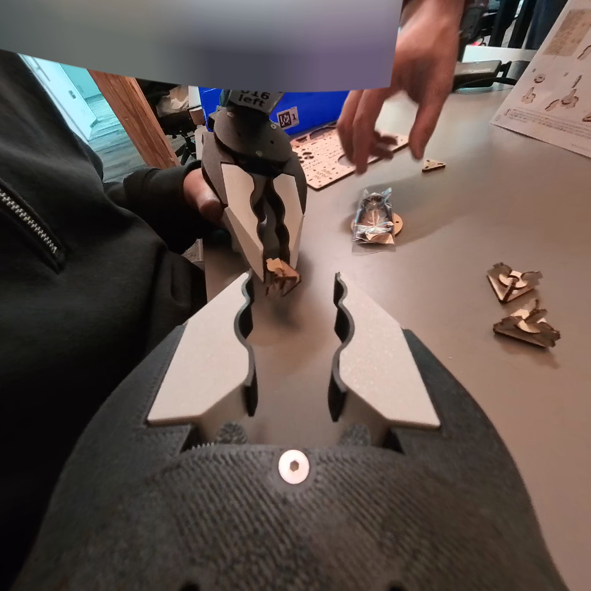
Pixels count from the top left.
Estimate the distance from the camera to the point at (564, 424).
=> I'd say 135 mm.
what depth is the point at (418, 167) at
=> The point at (418, 167) sits about 332 mm away.
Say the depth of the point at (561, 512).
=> Depth: 116 mm.
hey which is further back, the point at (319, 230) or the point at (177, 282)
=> The point at (319, 230), it's more distant.
